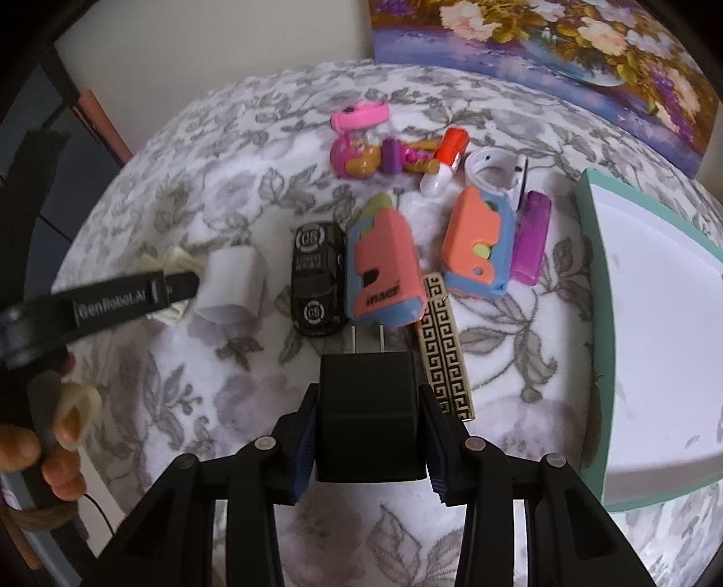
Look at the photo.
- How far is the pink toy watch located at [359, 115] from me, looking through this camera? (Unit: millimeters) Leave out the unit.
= 200
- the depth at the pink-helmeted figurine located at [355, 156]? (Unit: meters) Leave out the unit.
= 0.174
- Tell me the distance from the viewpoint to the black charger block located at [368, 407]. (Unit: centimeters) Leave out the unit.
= 9.6
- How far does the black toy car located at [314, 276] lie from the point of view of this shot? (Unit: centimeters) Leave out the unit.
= 14.4
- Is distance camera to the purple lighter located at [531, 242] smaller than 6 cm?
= no
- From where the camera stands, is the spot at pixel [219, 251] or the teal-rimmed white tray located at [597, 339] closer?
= teal-rimmed white tray located at [597, 339]
